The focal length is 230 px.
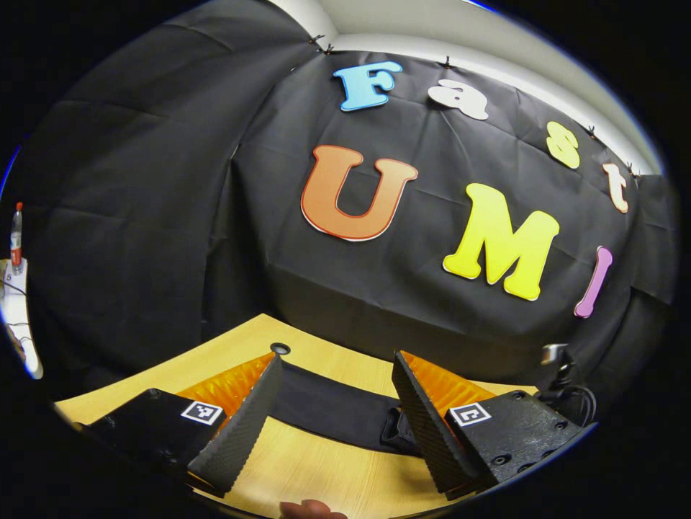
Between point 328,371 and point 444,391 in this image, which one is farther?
point 328,371

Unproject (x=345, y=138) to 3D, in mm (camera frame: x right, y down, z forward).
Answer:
(-1, -448, 660)

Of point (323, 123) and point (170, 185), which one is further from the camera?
point (323, 123)

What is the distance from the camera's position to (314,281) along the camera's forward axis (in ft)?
2.047

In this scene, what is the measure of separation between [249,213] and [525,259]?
2.778ft

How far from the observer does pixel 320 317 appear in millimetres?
638

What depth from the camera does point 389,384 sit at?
0.513 metres

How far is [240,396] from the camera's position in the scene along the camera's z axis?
0.256ft

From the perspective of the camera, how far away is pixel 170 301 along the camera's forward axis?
0.555 metres

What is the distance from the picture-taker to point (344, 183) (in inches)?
25.16

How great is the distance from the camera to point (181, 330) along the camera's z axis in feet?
1.968

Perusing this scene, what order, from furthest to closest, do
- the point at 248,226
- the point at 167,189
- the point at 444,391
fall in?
the point at 248,226 → the point at 167,189 → the point at 444,391

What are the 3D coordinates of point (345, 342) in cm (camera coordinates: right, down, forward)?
(-0.1, 27.8, 63.9)

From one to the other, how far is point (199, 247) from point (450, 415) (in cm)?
75.4

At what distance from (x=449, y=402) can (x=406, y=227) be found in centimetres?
56.3

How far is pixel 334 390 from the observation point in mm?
429

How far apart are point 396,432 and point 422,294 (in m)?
0.400

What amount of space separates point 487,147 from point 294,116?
66.5 centimetres

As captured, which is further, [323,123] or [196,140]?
[323,123]

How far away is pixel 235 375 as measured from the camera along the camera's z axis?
0.097 m

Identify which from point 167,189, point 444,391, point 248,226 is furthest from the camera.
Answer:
point 248,226

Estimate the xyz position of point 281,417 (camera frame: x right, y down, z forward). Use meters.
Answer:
(-0.113, 0.316, 0.305)

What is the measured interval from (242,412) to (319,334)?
61.3 cm
